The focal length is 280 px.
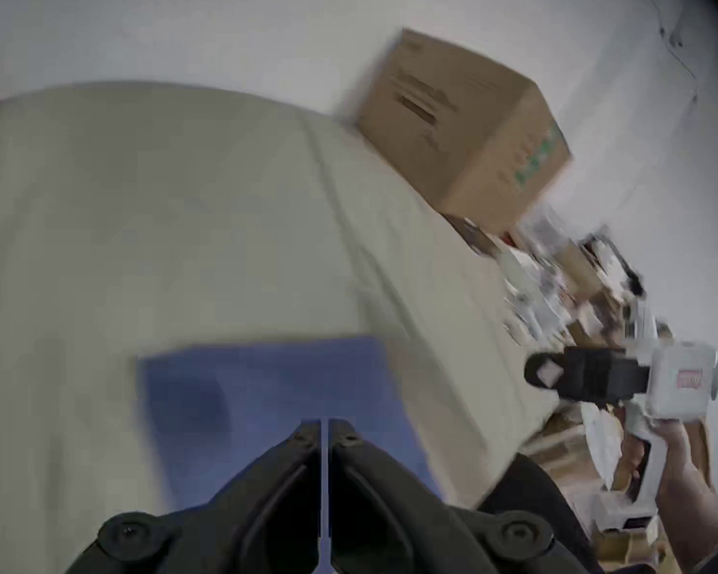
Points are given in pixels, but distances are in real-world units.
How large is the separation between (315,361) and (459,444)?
7.97 inches

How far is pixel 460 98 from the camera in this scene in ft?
2.259

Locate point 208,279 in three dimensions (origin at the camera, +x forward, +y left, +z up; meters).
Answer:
(0.252, 0.151, 0.009)

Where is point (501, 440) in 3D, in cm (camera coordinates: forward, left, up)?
(32.9, -21.4, -21.4)

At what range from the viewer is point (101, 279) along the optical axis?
0.183 meters

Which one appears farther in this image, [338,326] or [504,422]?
[504,422]

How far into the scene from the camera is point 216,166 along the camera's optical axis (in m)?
0.385

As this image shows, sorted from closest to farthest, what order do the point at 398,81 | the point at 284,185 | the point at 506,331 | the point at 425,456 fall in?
the point at 425,456, the point at 284,185, the point at 506,331, the point at 398,81

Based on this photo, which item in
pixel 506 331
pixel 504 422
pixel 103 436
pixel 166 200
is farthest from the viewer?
pixel 506 331

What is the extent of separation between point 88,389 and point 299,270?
25.6cm

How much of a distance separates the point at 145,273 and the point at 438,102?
91.6cm

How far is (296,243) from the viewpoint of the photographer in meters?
0.357

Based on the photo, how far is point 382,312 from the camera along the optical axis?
358 mm

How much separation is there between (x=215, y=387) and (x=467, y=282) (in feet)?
1.746

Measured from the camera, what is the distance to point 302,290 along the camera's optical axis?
310 millimetres

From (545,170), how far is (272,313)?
1.082m

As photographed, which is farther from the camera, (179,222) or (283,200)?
(283,200)

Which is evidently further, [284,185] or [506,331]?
[506,331]

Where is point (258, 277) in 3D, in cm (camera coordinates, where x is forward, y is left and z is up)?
(28.7, 10.8, 1.1)

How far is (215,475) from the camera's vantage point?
0.147 m

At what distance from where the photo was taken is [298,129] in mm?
697

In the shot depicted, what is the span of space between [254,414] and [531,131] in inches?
37.46

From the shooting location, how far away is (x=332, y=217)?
1.463ft
